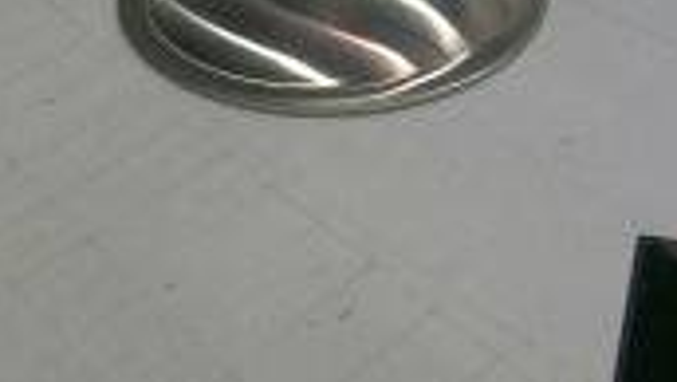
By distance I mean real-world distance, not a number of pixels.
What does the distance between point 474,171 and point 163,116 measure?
0.090 meters

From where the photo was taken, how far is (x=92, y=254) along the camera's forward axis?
212 mm

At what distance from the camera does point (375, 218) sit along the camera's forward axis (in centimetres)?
22.2

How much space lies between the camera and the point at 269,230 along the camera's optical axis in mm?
218

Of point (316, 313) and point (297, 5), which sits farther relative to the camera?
point (297, 5)

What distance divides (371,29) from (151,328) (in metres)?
0.125

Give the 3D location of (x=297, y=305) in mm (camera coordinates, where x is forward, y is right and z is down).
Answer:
(202, -10, 27)

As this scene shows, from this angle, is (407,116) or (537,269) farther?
(407,116)

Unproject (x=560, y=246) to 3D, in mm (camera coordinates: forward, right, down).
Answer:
(216, 52, 14)

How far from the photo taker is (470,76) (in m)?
0.260

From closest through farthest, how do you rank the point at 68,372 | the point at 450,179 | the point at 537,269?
the point at 68,372 → the point at 537,269 → the point at 450,179

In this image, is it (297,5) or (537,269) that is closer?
(537,269)

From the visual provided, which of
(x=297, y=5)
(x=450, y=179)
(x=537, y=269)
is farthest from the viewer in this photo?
(x=297, y=5)

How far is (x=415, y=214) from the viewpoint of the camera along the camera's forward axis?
0.224m

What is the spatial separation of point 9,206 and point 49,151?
24mm

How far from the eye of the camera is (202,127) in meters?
0.247

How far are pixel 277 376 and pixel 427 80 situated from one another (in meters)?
0.108

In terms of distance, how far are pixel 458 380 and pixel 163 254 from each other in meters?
0.078

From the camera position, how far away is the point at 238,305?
20.1 cm

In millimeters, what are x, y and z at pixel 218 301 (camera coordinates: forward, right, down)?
(202, -29, 26)

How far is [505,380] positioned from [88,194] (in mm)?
117

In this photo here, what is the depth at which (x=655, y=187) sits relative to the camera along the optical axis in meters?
0.231

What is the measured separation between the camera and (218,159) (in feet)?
0.781
